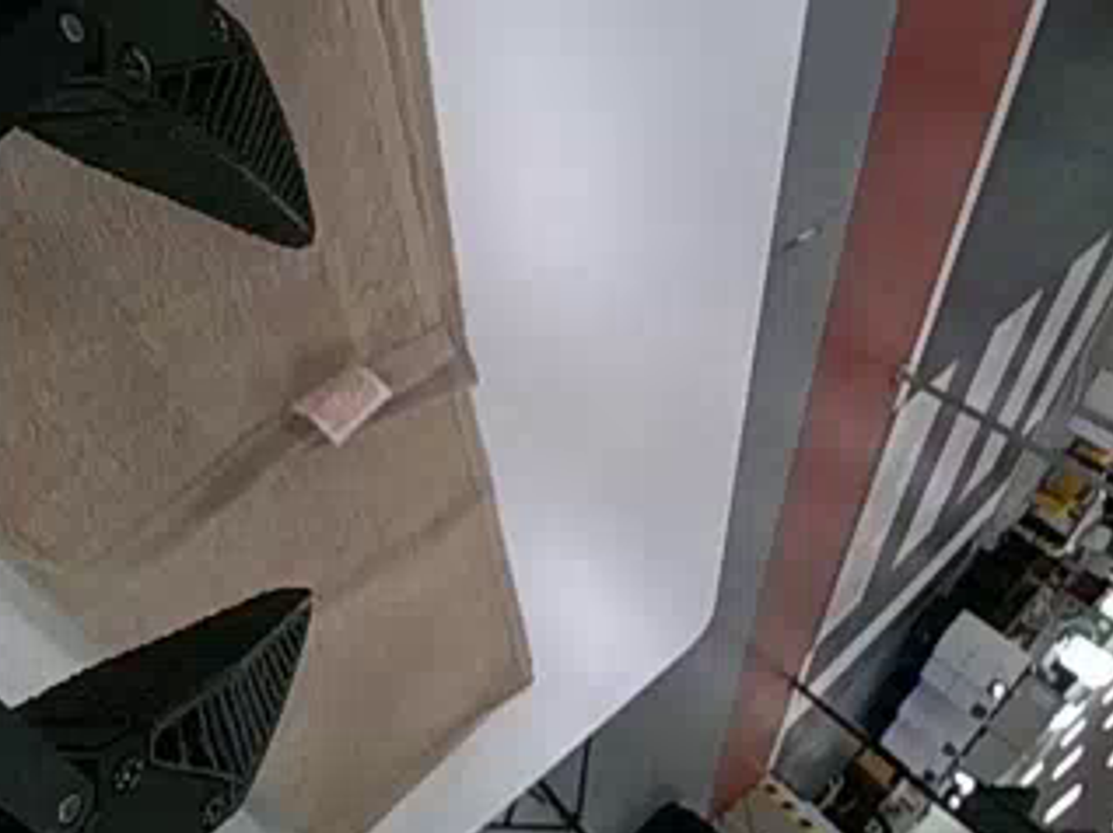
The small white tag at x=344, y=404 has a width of 30 millimeters.
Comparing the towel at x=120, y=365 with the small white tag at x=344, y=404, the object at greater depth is the small white tag.
